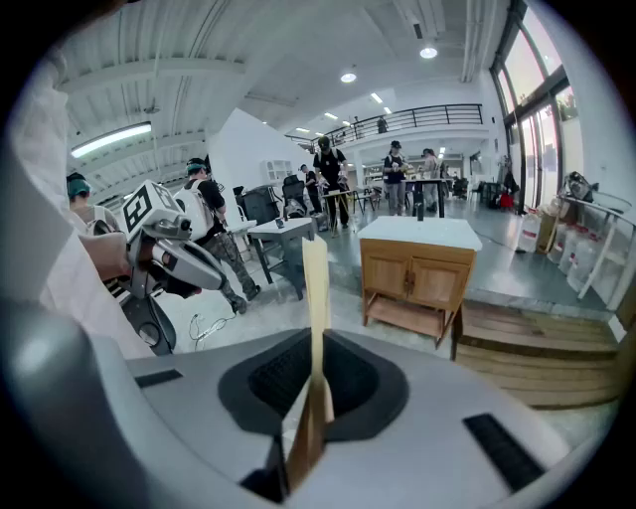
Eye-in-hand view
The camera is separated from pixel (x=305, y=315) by 137 cm.
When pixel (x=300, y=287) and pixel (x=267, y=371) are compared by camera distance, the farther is pixel (x=300, y=287).
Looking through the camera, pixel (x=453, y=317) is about 63 cm away.
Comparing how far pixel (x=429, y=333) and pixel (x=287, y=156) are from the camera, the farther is pixel (x=287, y=156).
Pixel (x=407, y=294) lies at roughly 77 cm from the camera.
